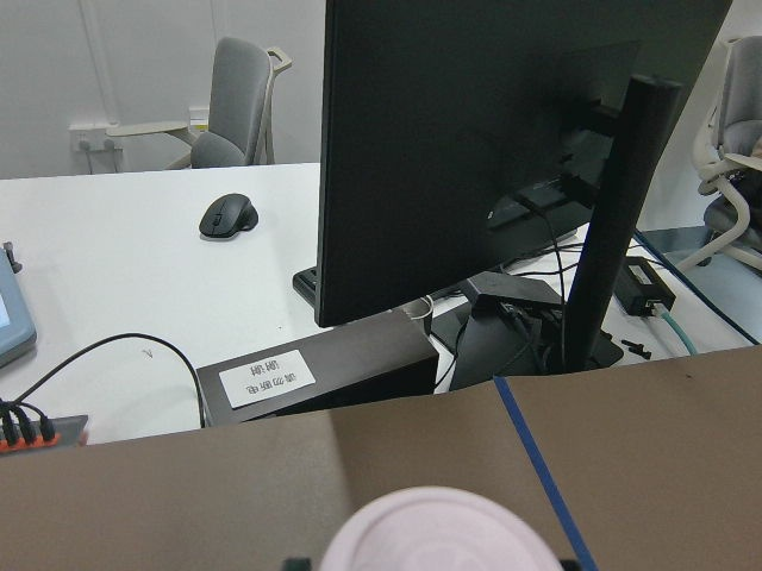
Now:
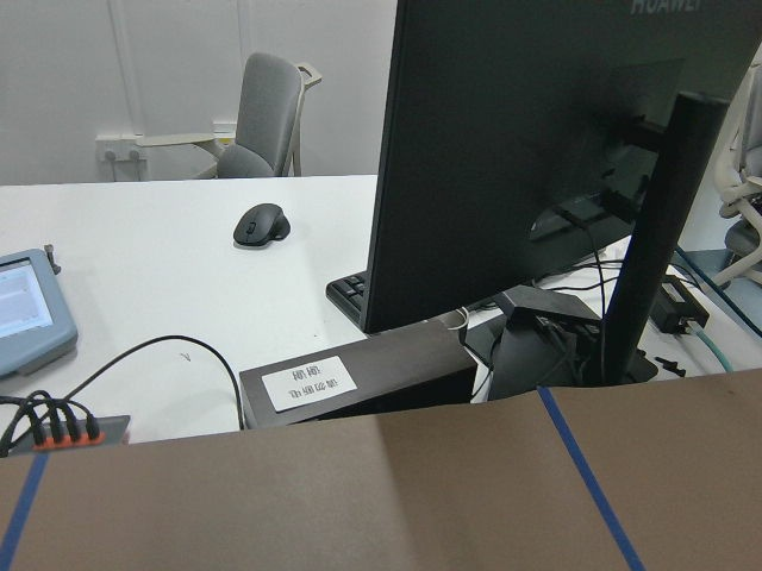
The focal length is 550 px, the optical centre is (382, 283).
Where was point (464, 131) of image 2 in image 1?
[408, 121]
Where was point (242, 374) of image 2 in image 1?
[199, 370]
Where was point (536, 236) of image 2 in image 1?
[494, 224]
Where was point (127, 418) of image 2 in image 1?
[85, 418]
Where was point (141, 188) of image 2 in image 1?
[106, 180]
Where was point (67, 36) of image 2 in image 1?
[34, 23]
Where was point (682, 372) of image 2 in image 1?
[648, 355]
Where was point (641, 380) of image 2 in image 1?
[604, 364]
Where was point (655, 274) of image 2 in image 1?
[615, 259]
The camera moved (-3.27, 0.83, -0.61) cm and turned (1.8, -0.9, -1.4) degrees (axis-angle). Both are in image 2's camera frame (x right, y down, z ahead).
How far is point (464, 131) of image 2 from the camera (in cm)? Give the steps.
Match in image 1: (408, 121)
Lens distortion: small
With the camera's turn undone = (408, 121) rotated by (-1.8, 0.9, 1.4) degrees = (420, 140)
Disparity in x = 420 - 464 = -44 px
Pixels from centre = 420 - 382 = 38 px
Depth = (focal length * move right - pixels from centre * move ahead) / disparity = (550 * (-3.27) - 38 * (-0.61)) / (-44) = (-1798.5 - (-23.18)) / (-44) = -1775.32 / (-44) = 40.3 cm
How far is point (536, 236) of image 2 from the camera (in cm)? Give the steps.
Match in image 1: (494, 224)
Lens distortion: small
With the camera's turn undone = (494, 224) rotated by (-1.8, 0.9, 1.4) degrees = (504, 244)
Disparity in x = 504 - 536 = -32 px
Pixels from centre = 504 - 382 = 122 px
Depth = (focal length * move right - pixels from centre * move ahead) / disparity = (550 * (-3.27) - 122 * (-0.61)) / (-32) = (-1798.5 - (-74.42)) / (-32) = -1724.08 / (-32) = 53.9 cm
